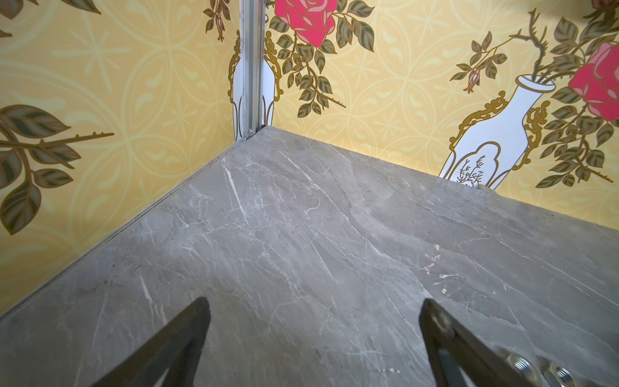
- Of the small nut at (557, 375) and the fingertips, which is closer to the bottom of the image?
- The small nut at (557, 375).
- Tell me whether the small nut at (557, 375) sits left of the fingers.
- No.
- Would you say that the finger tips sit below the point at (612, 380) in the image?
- No.
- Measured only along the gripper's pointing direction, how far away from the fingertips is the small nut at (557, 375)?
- 4 cm.
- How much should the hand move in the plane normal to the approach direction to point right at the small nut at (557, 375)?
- Right by 23 cm; down by 15 cm.
